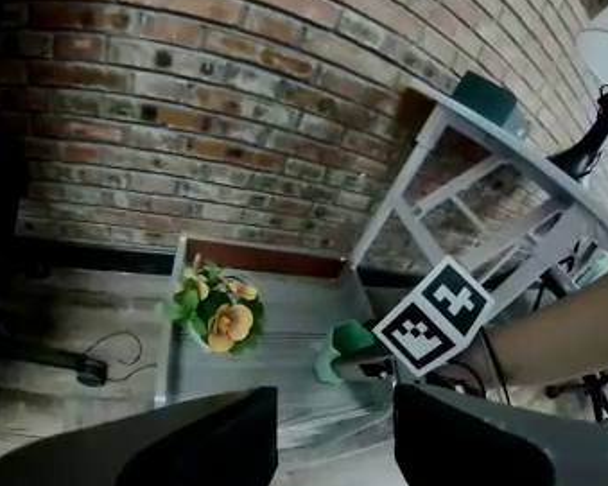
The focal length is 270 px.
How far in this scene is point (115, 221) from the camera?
67.0 cm

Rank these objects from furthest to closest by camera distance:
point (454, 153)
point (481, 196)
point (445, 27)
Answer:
1. point (481, 196)
2. point (454, 153)
3. point (445, 27)

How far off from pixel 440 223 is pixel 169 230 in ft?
2.928

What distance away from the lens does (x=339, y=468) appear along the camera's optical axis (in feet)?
1.872

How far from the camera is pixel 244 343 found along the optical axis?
32.0 cm

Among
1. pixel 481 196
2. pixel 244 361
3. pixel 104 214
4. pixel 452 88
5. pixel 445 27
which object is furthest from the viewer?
pixel 481 196

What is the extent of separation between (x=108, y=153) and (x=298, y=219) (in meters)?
0.518

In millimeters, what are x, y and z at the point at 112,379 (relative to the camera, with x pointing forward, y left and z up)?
(549, 464, -317)

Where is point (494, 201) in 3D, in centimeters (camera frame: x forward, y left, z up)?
(93.1, -75.6, 17.3)

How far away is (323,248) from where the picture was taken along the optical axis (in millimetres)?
916

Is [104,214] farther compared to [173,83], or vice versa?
[104,214]

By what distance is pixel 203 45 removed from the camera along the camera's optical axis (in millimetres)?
453

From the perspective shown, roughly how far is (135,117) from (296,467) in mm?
874

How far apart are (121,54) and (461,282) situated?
0.670m

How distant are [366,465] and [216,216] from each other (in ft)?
2.593

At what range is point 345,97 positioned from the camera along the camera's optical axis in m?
0.580

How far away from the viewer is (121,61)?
1.421 feet

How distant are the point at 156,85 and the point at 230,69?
15.1cm

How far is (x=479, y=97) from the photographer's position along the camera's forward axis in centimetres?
47.3

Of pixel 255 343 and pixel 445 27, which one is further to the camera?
pixel 445 27

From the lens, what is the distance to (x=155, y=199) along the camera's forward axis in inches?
25.92

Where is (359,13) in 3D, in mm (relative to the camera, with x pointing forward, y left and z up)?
(455, -100, 470)

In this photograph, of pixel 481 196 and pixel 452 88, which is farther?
pixel 481 196
